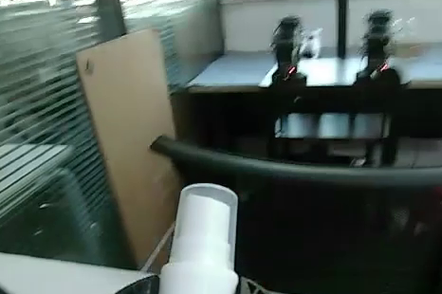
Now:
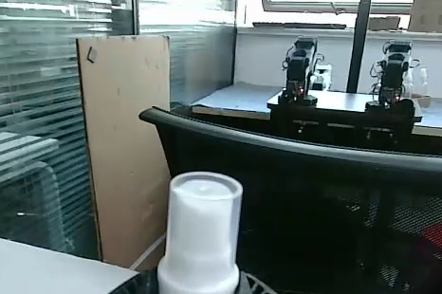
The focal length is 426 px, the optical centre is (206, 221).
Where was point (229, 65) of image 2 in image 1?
[217, 36]
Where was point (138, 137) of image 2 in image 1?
[143, 128]
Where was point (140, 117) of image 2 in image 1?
[152, 147]
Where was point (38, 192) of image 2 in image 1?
[63, 198]
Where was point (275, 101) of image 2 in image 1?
[268, 82]
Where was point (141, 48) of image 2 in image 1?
[134, 45]
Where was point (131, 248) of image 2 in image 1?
[152, 232]
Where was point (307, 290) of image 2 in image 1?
[315, 268]
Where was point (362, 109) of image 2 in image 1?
[352, 81]
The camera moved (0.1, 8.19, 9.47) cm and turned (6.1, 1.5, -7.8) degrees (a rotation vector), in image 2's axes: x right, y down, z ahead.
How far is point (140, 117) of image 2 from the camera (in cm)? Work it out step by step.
In image 1: (152, 147)
Lens distortion: small
With the camera's turn undone = (152, 147) rotated by (-6.1, -1.5, 7.8) degrees = (149, 185)
Disparity in y = 185 - 117 = 68 px
Pixels from centre = 185 - 221 = -36 px
Depth = (focal length * move down - pixels from centre * move ahead) / disparity = (426 * 8.19 - (-36) * 9.47) / 68 = (3488.94 - (-340.92)) / 68 = 3829.86 / 68 = 56.3 cm
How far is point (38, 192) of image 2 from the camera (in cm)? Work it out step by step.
In image 1: (63, 198)
Lens distortion: small
With the camera's turn undone = (63, 198) rotated by (-6.1, -1.5, 7.8) degrees = (52, 223)
Disparity in y = 223 - 192 = 31 px
Pixels from centre = 223 - 221 = 2 px
Depth = (focal length * move down - pixels from centre * move ahead) / disparity = (426 * 8.19 - 2 * 9.47) / 31 = (3488.94 - 18.94) / 31 = 3470 / 31 = 111.9 cm
